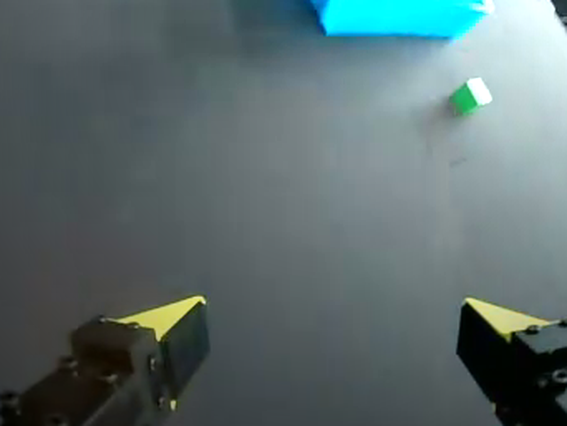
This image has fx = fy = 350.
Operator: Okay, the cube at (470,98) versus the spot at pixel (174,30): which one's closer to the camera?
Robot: spot at pixel (174,30)
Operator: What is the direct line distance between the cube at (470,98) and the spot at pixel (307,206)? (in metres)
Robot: 0.232
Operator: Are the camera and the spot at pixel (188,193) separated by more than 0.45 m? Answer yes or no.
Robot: no
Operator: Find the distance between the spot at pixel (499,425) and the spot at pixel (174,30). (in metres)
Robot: 0.512
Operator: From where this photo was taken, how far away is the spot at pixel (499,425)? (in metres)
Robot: 0.267
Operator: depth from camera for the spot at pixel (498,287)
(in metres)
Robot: 0.305
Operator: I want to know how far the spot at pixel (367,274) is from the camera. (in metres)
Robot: 0.273
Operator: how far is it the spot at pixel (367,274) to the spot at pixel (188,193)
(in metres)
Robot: 0.153
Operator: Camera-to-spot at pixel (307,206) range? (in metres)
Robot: 0.275
